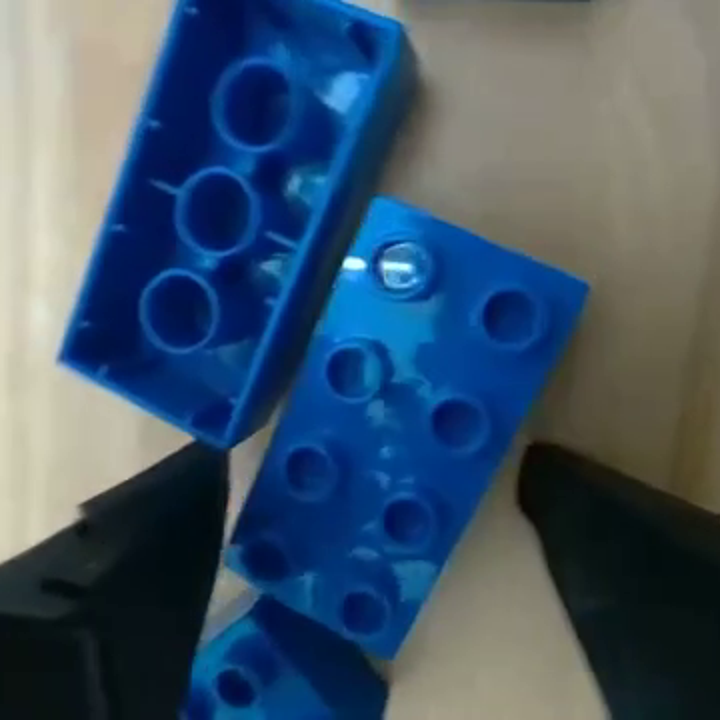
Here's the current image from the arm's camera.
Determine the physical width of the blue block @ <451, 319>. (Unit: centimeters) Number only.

2.9

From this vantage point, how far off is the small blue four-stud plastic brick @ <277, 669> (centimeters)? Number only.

10.3

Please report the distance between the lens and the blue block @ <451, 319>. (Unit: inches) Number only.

3.1

